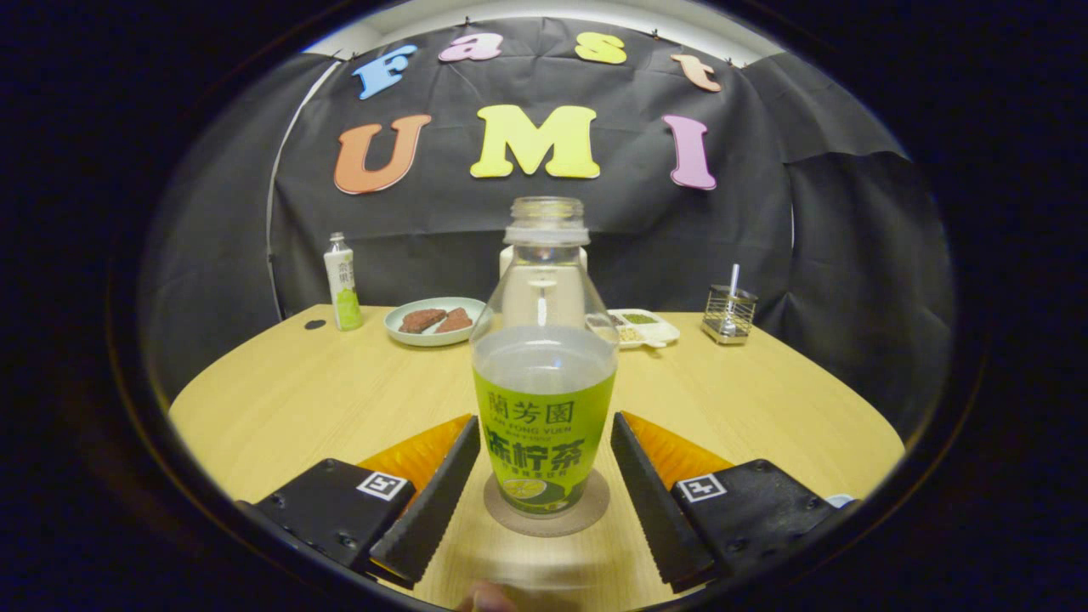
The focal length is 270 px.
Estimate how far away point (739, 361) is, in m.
0.352
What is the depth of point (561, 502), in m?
0.119
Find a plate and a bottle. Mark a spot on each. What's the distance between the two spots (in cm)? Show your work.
Plate: at (428, 338), depth ≈ 37.4 cm
Bottle: at (546, 337), depth ≈ 9.8 cm
Offset in the image plane ≈ 18.3 cm
Depth offset = 37.4 - 9.8 = 27.6 cm
Total distance = √(offset in the image plane² + depth offset²) = √(18.3² + 27.6²) = 33.1 cm
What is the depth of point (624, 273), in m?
0.662
